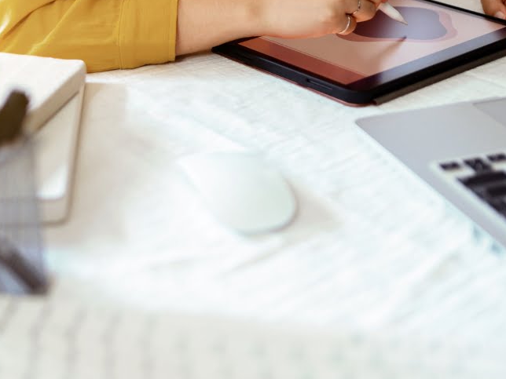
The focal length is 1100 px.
Q: What's the white computer mouse near (240, 190)'s width? (in cm)
A: 4.9 centimetres
Q: Based on this photo, what's the distance between the white computer mouse near (240, 190) and the tablet near (386, 50)? (in cm)
A: 28.6 centimetres
Q: Which is farther out, the tablet near (386, 50) or the white computer mouse near (240, 190)?
A: the tablet
